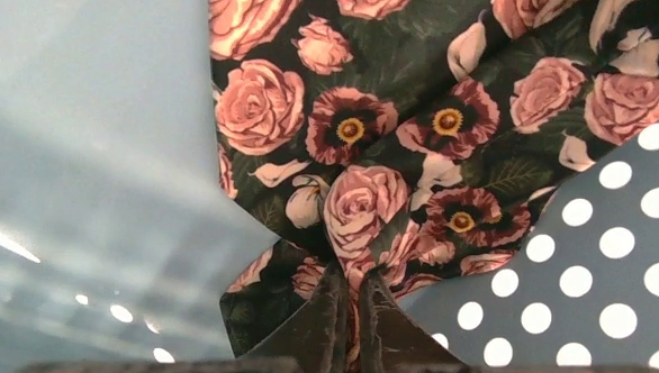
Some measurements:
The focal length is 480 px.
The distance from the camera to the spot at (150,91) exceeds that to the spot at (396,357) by 0.039 m.
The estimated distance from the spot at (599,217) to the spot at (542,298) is 0.028 m.
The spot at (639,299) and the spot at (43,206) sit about 0.146 m from each other.
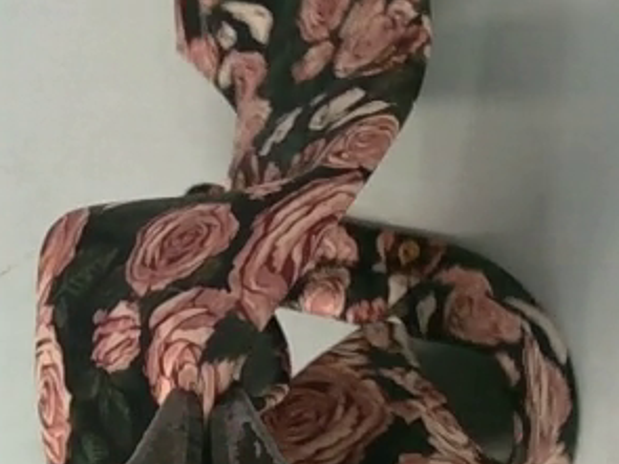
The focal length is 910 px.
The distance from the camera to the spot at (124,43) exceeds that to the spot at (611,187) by 0.102 m.
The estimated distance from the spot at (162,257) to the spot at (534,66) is 0.137 m.
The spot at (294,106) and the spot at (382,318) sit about 0.069 m from each other.
